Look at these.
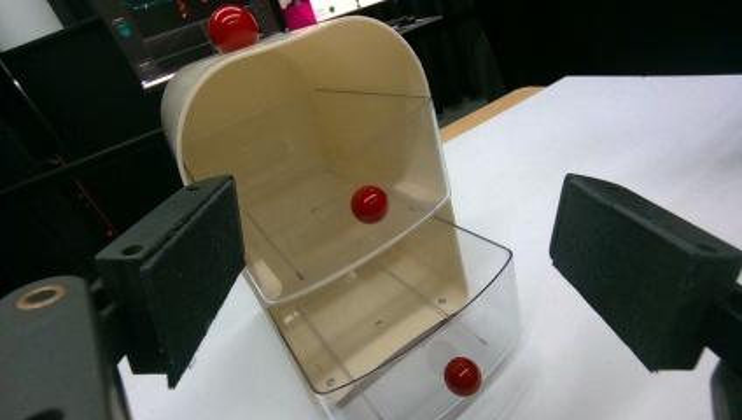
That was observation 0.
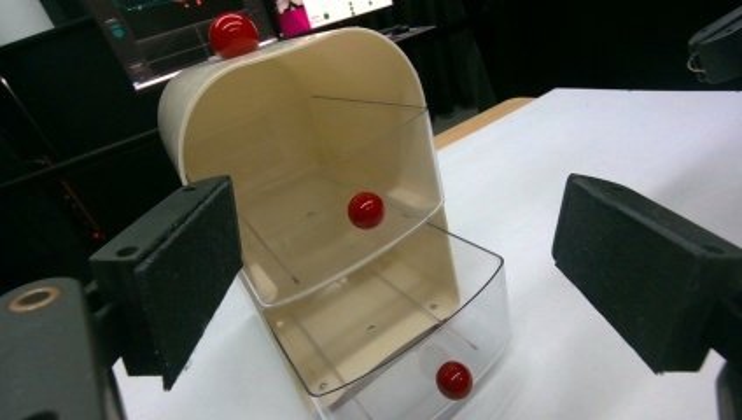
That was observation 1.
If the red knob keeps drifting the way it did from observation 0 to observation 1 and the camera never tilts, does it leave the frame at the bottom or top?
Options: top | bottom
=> top
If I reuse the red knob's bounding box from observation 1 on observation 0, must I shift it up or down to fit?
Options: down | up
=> down
